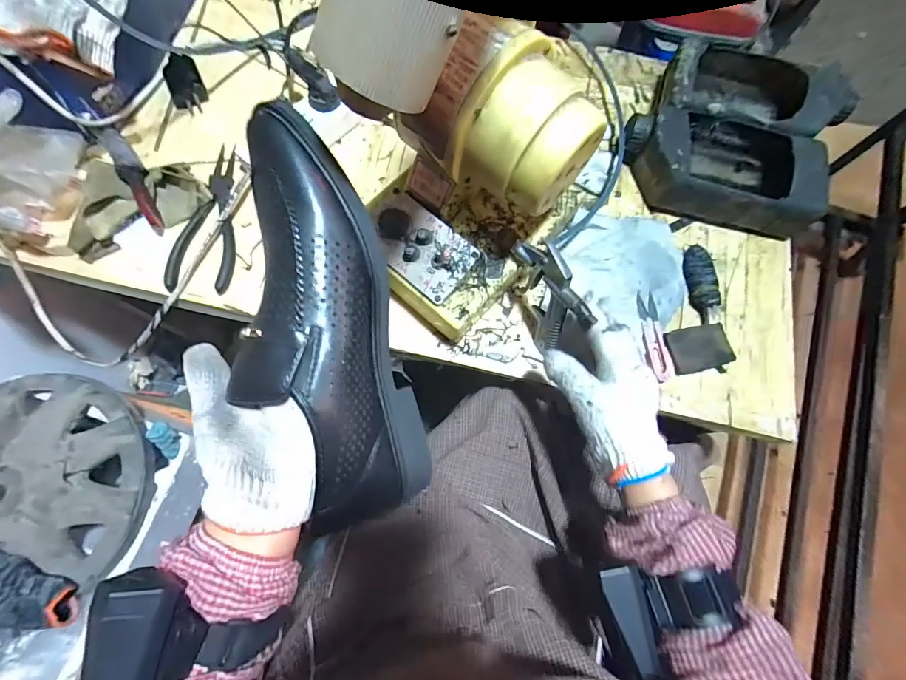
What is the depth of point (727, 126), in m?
0.47
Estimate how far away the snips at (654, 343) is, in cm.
46.5
